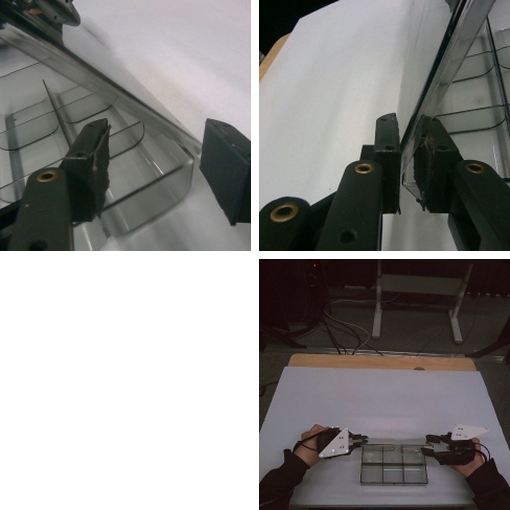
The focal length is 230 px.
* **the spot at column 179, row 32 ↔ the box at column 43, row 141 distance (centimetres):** 24
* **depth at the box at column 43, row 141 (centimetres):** 22
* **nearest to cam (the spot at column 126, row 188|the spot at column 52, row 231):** spot at column 52, row 231
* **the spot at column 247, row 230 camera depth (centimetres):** 14
